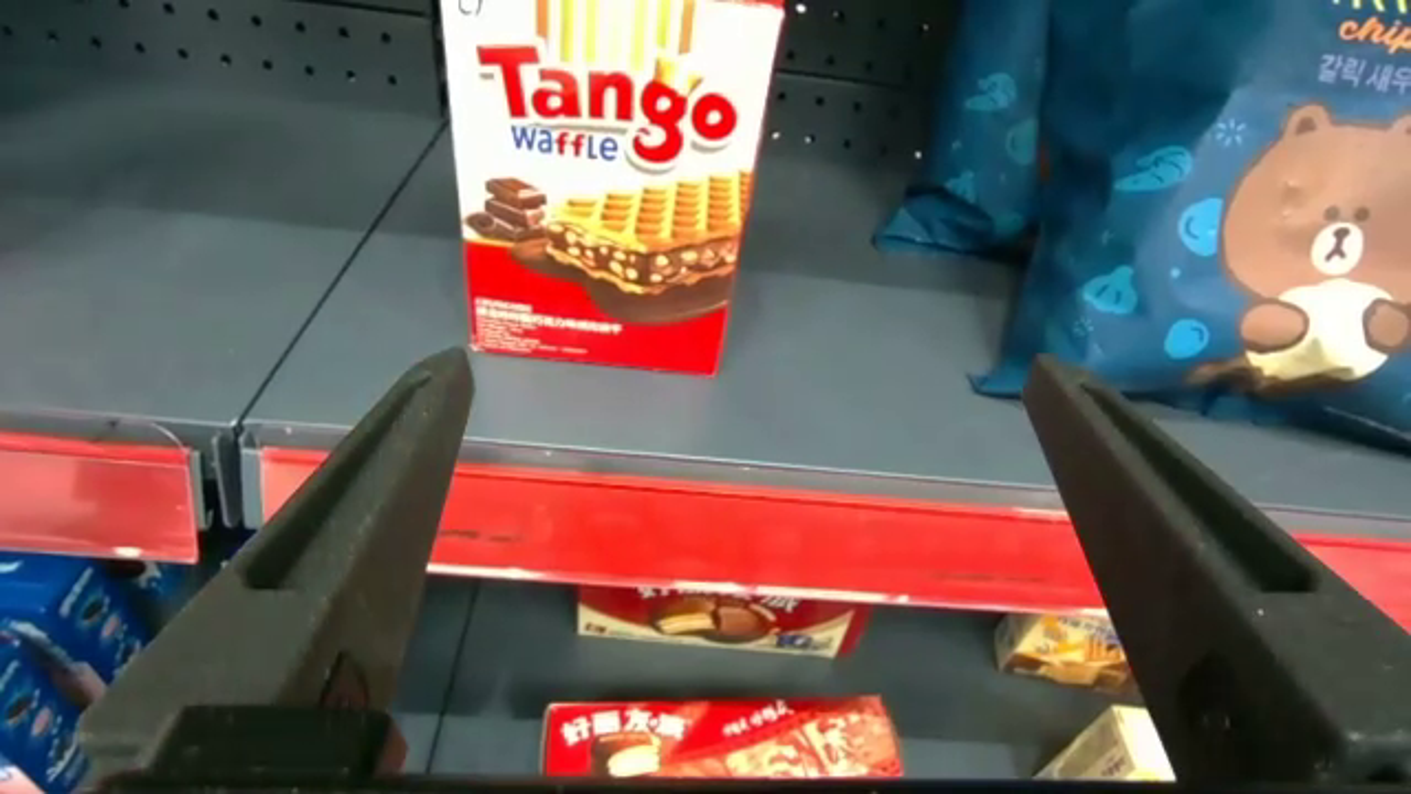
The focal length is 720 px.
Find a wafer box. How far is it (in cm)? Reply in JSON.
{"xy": [614, 179], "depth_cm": 23.2}
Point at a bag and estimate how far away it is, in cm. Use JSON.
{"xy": [1193, 179], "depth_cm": 25.9}
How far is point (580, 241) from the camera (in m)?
0.247
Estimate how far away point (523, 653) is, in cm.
66.7
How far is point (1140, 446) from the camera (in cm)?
9.9
